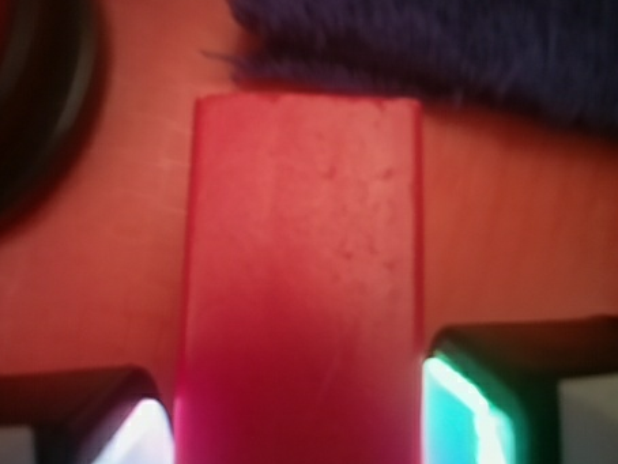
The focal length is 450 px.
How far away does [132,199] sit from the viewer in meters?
0.103

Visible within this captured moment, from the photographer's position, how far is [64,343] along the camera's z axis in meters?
0.098

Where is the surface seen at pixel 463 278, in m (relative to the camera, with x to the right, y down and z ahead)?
(0.038, 0.011, 0.110)

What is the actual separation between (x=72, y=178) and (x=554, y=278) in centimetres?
12.1

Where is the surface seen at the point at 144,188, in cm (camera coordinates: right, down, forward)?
(-3.8, -1.0, 10.4)

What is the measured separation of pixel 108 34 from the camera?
0.346 ft

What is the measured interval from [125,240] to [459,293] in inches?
3.17

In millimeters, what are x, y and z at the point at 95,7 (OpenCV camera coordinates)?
(-52, -55, 105)

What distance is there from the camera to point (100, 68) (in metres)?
0.104

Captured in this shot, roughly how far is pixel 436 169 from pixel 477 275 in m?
0.028

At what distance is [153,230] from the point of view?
0.339 feet

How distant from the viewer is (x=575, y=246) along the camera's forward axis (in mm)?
115

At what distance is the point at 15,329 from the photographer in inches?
3.80

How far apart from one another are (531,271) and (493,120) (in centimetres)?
3.9

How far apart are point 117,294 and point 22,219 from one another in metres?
0.028

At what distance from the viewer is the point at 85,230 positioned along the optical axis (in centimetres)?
10.1

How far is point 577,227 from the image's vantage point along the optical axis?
0.115m
